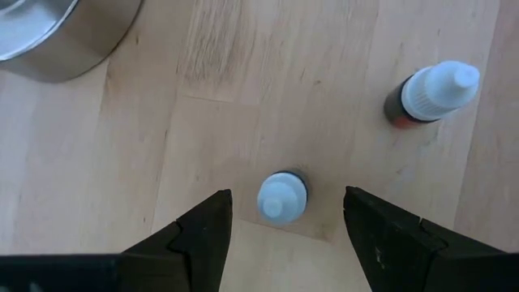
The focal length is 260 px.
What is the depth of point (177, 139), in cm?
14.4
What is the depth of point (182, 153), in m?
0.143
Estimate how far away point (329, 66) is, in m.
0.127
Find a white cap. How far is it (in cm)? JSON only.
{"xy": [440, 88], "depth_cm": 7.7}
